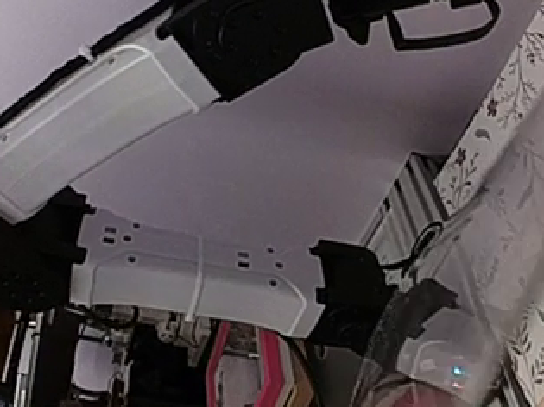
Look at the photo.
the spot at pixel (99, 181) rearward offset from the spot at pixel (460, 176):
0.10 m
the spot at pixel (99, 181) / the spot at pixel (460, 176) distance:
0.40 m
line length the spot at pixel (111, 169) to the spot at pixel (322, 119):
0.25 m
